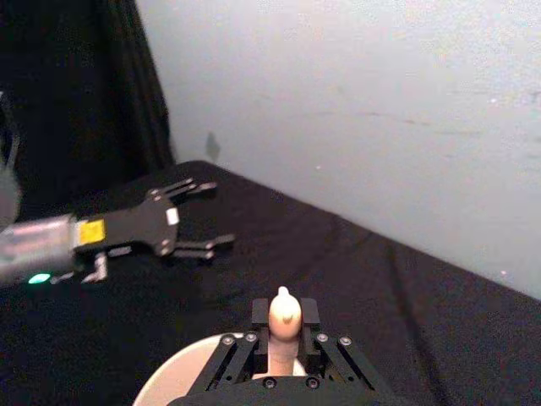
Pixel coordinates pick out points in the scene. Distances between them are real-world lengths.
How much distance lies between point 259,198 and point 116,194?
1.092 ft

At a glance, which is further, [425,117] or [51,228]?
[425,117]

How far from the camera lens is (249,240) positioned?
20.43 inches

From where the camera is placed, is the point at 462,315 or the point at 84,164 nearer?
the point at 462,315

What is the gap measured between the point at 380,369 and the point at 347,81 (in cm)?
34.9

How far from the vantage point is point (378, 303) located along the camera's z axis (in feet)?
1.253

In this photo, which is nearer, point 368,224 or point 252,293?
point 252,293

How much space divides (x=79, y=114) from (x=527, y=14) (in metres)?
0.848

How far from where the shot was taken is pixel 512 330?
1.099 feet

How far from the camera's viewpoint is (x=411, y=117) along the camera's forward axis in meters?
0.402

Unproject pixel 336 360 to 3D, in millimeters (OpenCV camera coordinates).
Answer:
(25, 57, 121)

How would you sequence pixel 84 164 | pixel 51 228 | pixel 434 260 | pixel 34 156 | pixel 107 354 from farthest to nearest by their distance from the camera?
pixel 84 164 > pixel 34 156 > pixel 434 260 > pixel 107 354 > pixel 51 228

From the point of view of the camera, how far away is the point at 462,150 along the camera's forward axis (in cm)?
37.2

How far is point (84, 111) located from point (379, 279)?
0.768m

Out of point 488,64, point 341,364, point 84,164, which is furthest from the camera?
point 84,164

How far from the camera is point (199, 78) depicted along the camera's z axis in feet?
2.330

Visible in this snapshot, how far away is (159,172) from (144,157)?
0.134 meters

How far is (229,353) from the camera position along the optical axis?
0.124m

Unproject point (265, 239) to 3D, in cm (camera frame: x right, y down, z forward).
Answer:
(-0.4, 5.6, 51.6)

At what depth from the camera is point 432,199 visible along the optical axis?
0.423 metres

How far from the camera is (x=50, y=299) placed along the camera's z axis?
1.436 ft

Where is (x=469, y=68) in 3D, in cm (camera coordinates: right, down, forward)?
(20.5, -13.7, 33.6)

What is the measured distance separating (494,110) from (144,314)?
1.467ft
